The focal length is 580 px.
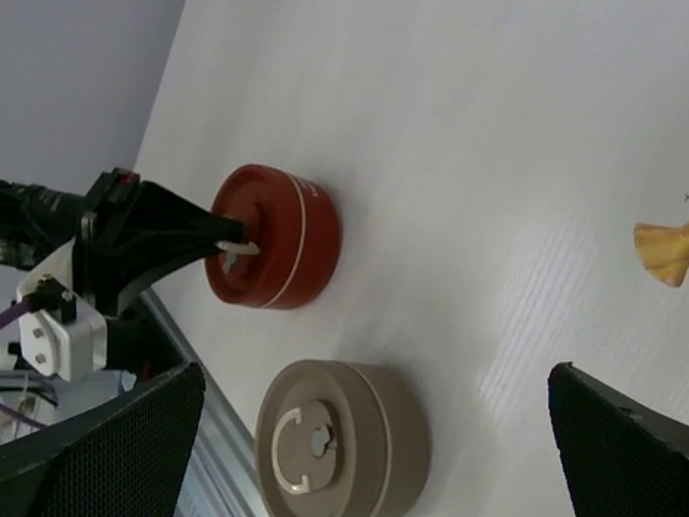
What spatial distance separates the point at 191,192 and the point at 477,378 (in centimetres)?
47.0

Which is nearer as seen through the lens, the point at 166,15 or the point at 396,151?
the point at 396,151

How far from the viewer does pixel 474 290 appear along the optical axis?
36.0 centimetres

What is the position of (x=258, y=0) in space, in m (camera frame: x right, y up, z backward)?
(-0.092, 0.280, -0.649)

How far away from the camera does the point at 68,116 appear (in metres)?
0.862

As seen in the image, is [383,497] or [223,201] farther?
[223,201]

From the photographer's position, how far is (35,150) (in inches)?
33.80

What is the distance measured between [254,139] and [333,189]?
6.21 inches

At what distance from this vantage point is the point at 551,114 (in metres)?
0.338

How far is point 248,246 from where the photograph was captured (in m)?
0.459

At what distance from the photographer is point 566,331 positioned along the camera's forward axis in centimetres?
30.7

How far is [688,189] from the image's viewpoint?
0.271 m

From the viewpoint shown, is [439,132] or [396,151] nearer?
[439,132]

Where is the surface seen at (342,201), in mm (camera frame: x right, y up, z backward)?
(-1, 46, -479)

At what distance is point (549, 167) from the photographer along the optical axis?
13.15 inches

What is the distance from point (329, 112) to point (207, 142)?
23.1 centimetres

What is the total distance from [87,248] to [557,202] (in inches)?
11.17

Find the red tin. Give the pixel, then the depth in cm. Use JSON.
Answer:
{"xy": [276, 236], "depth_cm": 44.4}
